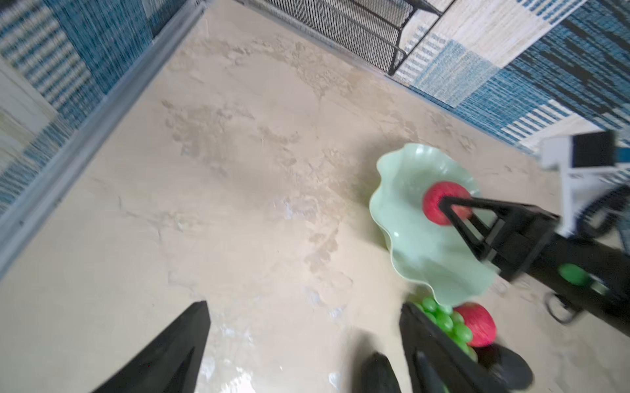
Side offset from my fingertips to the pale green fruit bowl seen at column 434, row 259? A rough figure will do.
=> 22 cm right
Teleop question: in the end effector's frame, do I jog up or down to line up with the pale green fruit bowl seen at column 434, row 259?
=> down
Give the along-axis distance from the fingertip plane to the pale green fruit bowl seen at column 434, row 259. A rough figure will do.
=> about 22 cm
